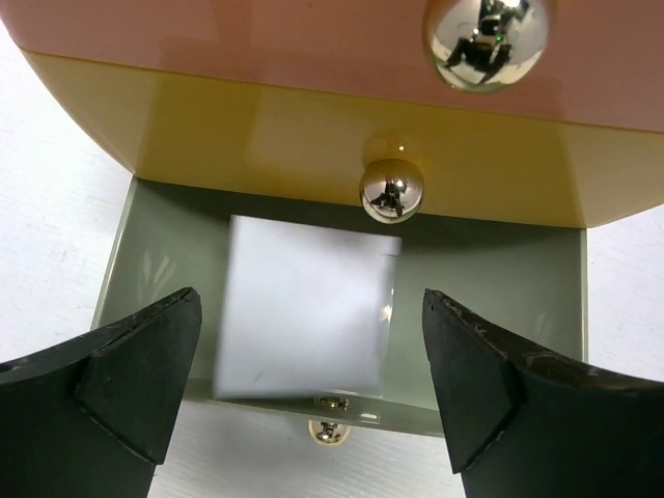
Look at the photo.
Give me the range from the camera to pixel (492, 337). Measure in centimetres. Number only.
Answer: 9.6
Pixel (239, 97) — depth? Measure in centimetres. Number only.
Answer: 11.3
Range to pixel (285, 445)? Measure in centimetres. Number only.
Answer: 24.6
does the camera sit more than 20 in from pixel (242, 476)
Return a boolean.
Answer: false
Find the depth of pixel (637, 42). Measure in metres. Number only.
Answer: 0.083
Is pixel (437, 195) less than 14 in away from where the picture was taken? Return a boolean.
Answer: true
